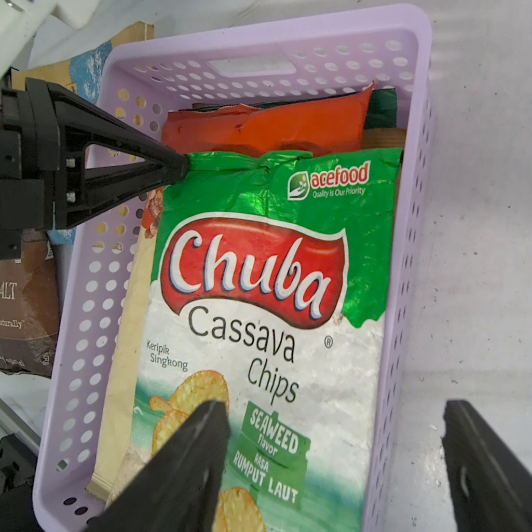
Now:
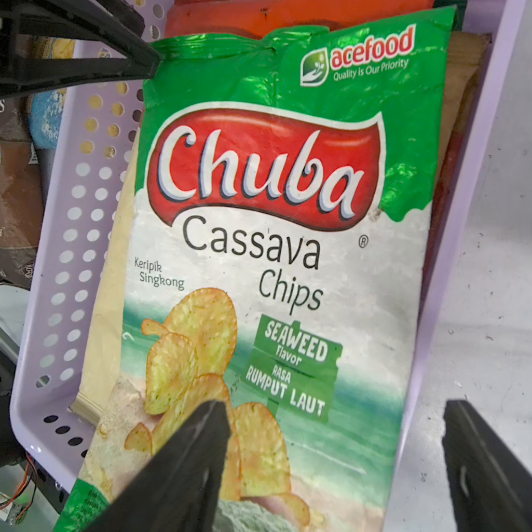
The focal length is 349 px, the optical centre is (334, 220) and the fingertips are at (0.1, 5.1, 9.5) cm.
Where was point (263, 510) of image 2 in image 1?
out of view
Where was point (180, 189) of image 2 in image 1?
[188, 283]
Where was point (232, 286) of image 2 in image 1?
[227, 370]
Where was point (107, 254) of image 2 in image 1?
[118, 338]
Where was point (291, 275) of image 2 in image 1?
[274, 366]
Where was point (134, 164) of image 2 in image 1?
[147, 259]
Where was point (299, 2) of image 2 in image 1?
[266, 119]
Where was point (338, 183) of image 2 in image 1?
[310, 286]
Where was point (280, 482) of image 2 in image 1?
out of view
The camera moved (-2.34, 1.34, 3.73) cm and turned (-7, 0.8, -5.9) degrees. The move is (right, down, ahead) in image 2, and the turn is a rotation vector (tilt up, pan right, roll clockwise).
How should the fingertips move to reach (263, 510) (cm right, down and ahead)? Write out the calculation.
Match in image 1: out of view, so can't triangulate
Estimated depth ≈ 16.0 cm
Right of the camera ≈ -3.3 cm
Down from the camera ≈ 12.4 cm
Offset = (right, down, depth) - fingertips = (-3.3, 12.4, 16.0) - (0.1, 5.1, 9.5) = (-3.4, 7.3, 6.5) cm
Is that point where the fingertips would close? no
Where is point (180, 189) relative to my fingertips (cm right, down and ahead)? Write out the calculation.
Match in image 1: (188, 283)
Lens distortion: small, but non-square pixels can throw off triangulation
Estimated depth ≈ 19.6 cm
Right of the camera = (x - centre x) * depth / focal length = (180 - 334) * 19.6 / 349 = -8.6 cm
Down from the camera = (y - centre y) * depth / focal length = (189 - 220) * 19.6 / 349 = -1.7 cm
Offset = (right, down, depth) - fingertips = (-8.6, -1.7, 19.6) - (0.1, 5.1, 9.5) = (-8.7, -6.8, 10.1) cm
Is that point where the fingertips would close? no
